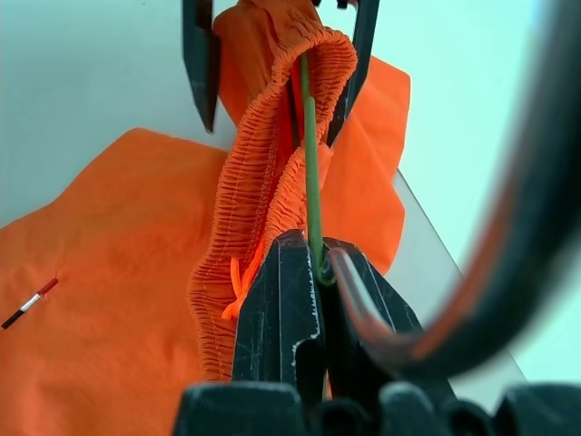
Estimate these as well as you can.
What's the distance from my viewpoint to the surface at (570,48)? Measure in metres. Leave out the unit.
0.078

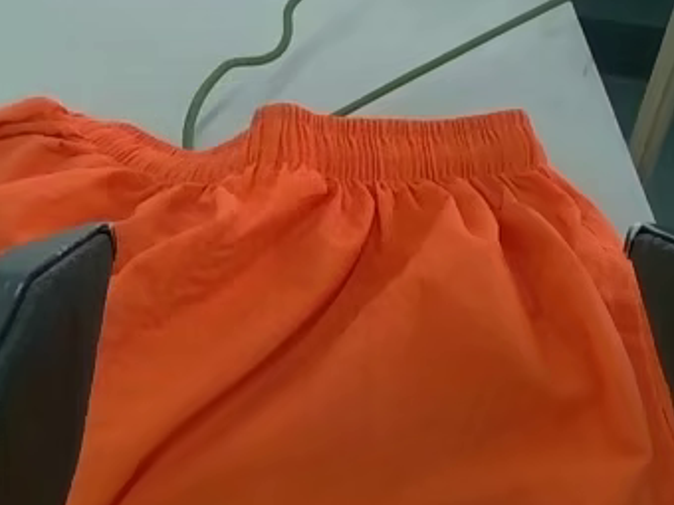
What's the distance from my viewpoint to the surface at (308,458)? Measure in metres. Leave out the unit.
0.241

